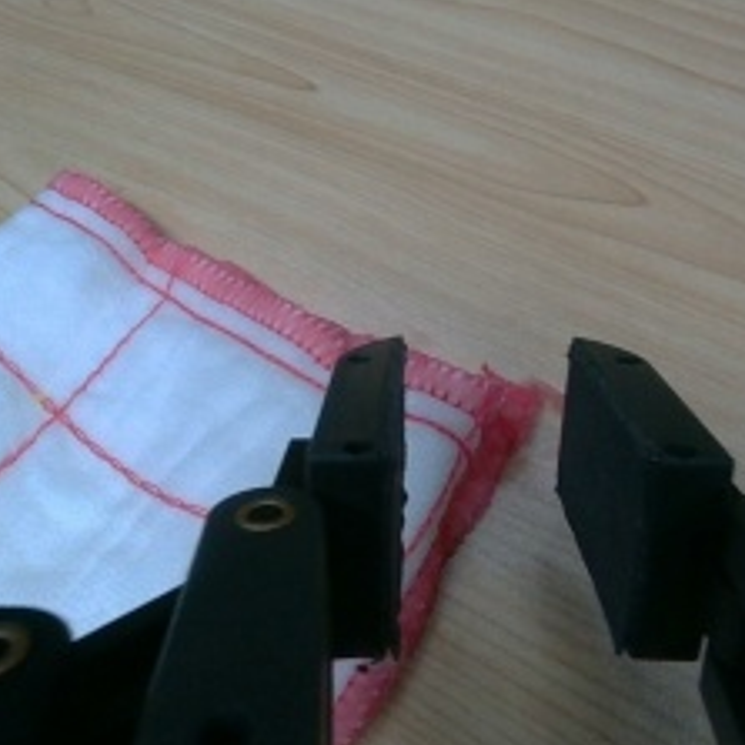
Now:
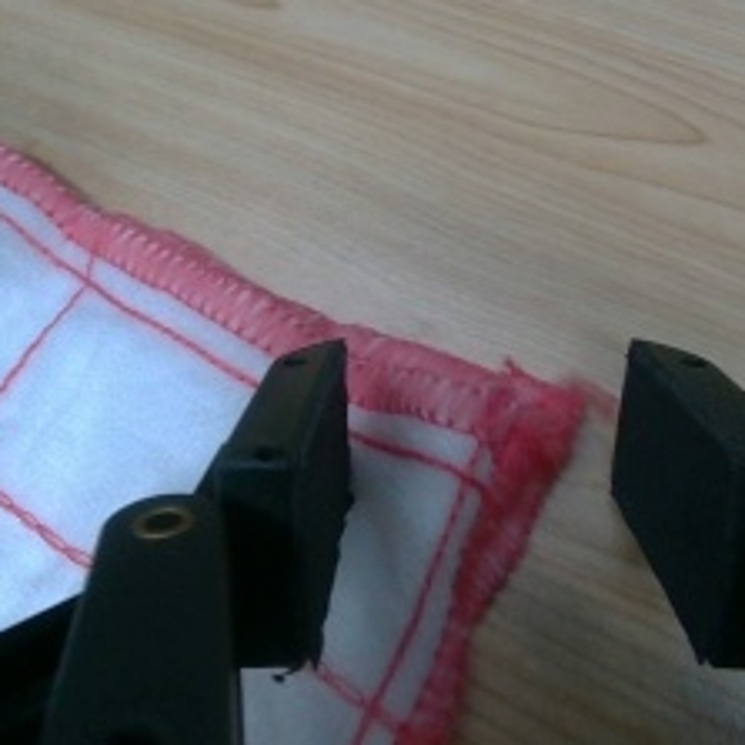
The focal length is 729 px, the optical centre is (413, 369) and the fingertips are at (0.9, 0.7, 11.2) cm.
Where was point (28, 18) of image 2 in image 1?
[118, 92]
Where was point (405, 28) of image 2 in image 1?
[416, 109]
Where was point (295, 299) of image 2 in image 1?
[320, 313]
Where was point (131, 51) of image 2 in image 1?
[199, 121]
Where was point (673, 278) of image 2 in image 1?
[613, 306]
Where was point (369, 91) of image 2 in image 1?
[385, 157]
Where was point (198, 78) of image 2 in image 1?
[251, 143]
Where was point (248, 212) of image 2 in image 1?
[286, 247]
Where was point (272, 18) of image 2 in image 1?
[311, 98]
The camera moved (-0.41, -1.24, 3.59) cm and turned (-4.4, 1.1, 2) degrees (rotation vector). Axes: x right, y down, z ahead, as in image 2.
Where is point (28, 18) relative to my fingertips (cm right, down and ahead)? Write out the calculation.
Match in image 1: (118, 92)
Lens distortion: small
Without the rotation = (118, 92) rotated by (4.4, -1.1, -2) degrees = (81, 35)
Parallax in x = 81 - 28 = 53 px
Pixels from centre = 81 - 413 = -332 px
Depth = (focal length × move right - pixels from centre × move ahead) / parallax = (729 × (-0.41) - (-332) × 3.59) / 53 = (-298.89 - (-1191.88)) / 53 = 892.99 / 53 = 16.8 cm
Right of the camera ≈ -9.0 cm
Down from the camera ≈ -8.2 cm
Offset = (right, down, depth) - fingertips = (-9.0, -8.2, 16.8) - (0.9, 0.7, 11.2) = (-9.9, -8.9, 5.6) cm
Between the fingers? no
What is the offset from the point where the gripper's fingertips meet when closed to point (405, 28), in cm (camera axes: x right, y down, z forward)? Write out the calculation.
Match in image 1: (416, 109)
Lens distortion: small
Without the rotation = (416, 109) rotated by (4.4, -1.1, -2) degrees = (392, 44)
Parallax in y = 44 - 28 = 16 px
Pixels from centre = 44 - 369 = -325 px
Depth = (focal length × move down - pixels from centre × move ahead) / parallax = (729 × (-1.24) - (-325) × 3.59) / 16 = (-903.96 - (-1166.75)) / 16 = 262.79 / 16 = 16.4 cm
Right of the camera = (x - centre x) × depth / focal length = (405 - 413) × 16.4 / 729 = -0.2 cm
Down from the camera = (y - centre y) × depth / focal length = (28 - 369) × 16.4 / 729 = -7.7 cm
Offset = (right, down, depth) - fingertips = (-0.2, -7.7, 16.4) - (0.9, 0.7, 11.2) = (-1.1, -8.4, 5.2) cm
Between the fingers? no
